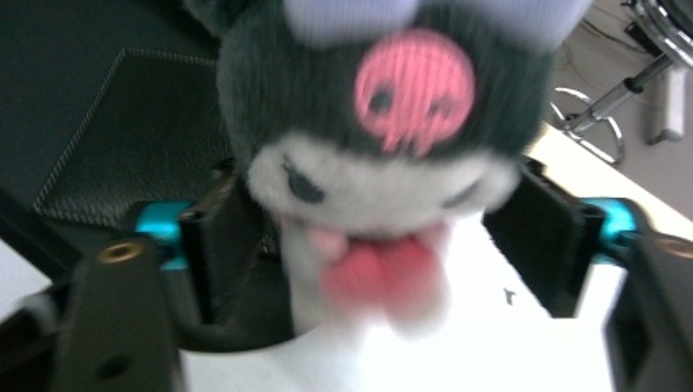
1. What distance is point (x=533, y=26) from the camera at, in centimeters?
It's about 6.5 centimeters away.
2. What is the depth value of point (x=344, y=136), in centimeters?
It's 7.1 centimeters away.
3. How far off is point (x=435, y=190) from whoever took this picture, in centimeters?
Approximately 7.9 centimeters.
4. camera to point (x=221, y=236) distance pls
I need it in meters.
Somewhere near 0.081 meters.
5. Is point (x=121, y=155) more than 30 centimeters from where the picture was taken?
No.
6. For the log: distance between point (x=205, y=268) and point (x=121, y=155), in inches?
Straight line: 4.8 inches.
